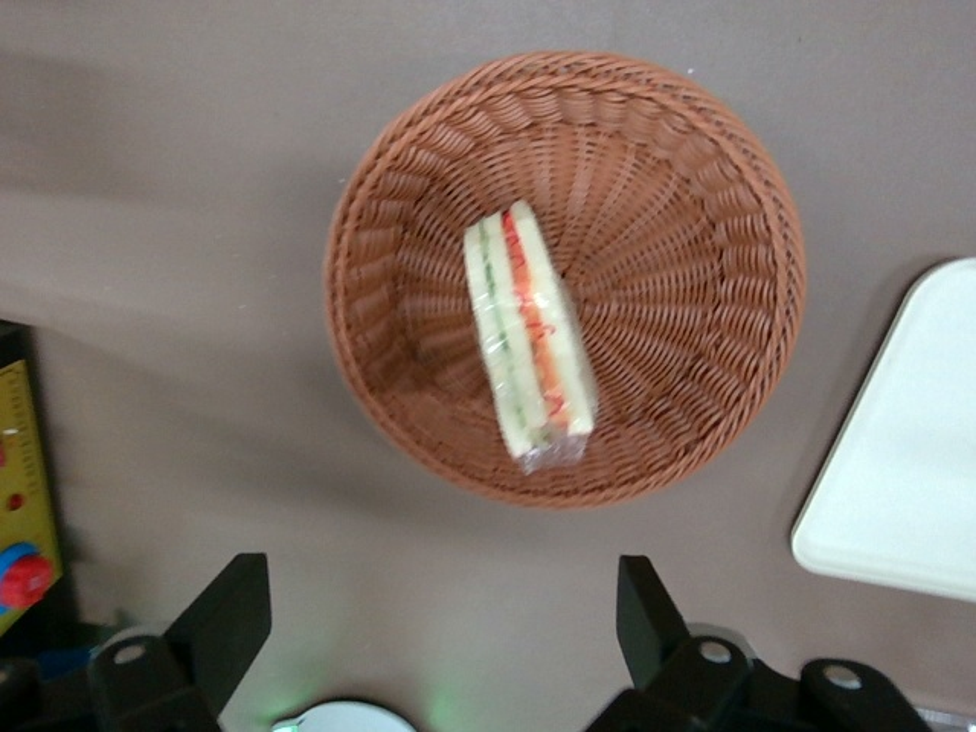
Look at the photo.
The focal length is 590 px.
Q1. Test item: indicate whether the basket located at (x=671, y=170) is located left or right of the gripper.
A1. Right

Q2. Test item: indicate whether the sandwich is located left or right of the gripper.
A2. Right

Q3. Test item: indicate whether the tray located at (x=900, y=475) is located left or right of the gripper.
A3. Right

Q4. How far is the tray in front of your fingers, counting only the gripper's forward direction (cm)?
A4. 28.0 centimetres

Q5. With 42 centimetres more along my pointing direction, would I still be short of the sandwich? (yes/no)
A5. No

